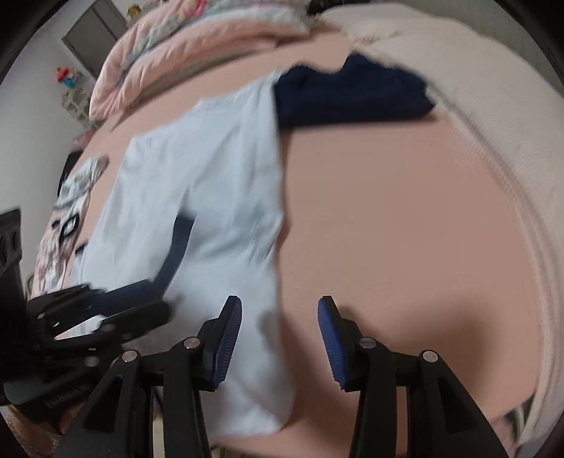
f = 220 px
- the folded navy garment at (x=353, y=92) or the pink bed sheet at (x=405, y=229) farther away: the folded navy garment
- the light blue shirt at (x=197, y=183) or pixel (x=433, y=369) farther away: the light blue shirt at (x=197, y=183)
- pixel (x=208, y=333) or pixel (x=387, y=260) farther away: pixel (x=387, y=260)
